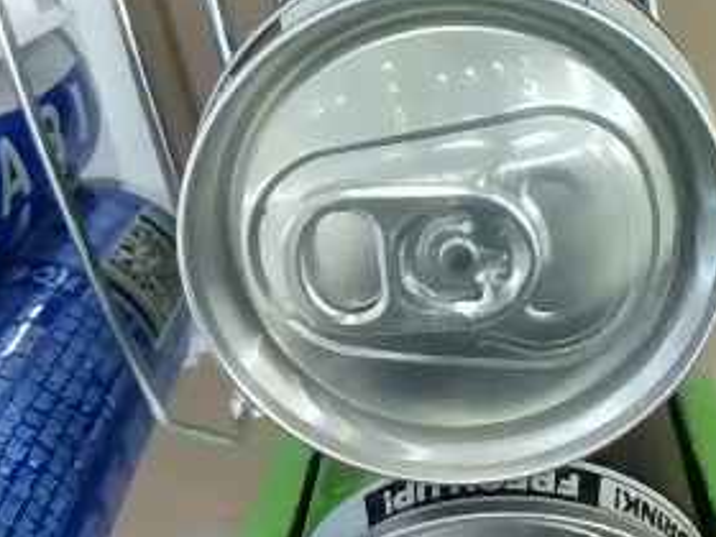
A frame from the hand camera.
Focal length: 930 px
**Question:** whats closer to the camera the surface at 95,461 or the surface at 187,507
Answer in JSON.
**Answer:** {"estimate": "surface at 95,461"}

**Question:** whats closer to the camera the surface at 676,292 or the surface at 164,489
Answer in JSON.
**Answer:** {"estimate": "surface at 676,292"}

**Question:** whats closer to the camera the surface at 157,228 or the surface at 433,438
Answer in JSON.
**Answer:** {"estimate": "surface at 433,438"}

**Question:** is the surface at 602,377 further away than 66 mm from cam
Answer in JSON.
**Answer:** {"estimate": true}

**Question:** Tell me the distance between the surface at 602,377 and the surface at 187,507. Report lengths in millimeters. Answer in JSON.
**Answer:** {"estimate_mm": 238}

**Question:** If I drew a straight line from the surface at 95,461 to the surface at 676,292, how long would it be, in millimeters? Answer in JSON.
**Answer:** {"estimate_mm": 121}

